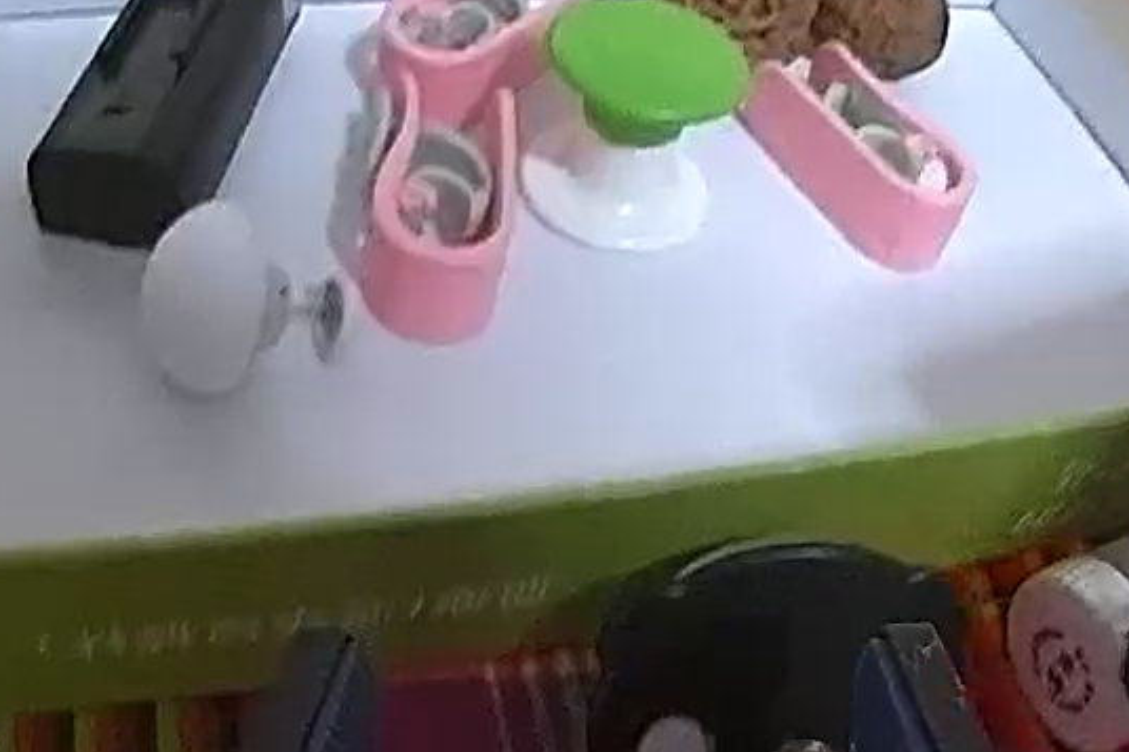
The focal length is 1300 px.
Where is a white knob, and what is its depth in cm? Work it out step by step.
Position in the image: (209, 302)
Edges: (164, 231), (252, 373)
Size in the image = √((252 - 164)² + (373 - 231)²) = 167 px
True size ≈ 2.2 cm
Distance = focal length × true size / size in the image = 1300 × 2.2 / 167 = 17.1 cm
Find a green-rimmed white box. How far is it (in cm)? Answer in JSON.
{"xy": [405, 565], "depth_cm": 13.6}
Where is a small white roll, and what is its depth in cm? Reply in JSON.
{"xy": [1090, 639], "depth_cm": 15.9}
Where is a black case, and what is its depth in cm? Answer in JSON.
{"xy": [163, 91], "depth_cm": 18.7}
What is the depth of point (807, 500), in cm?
15.2
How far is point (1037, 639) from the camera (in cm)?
16.8
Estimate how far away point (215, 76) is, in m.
0.193
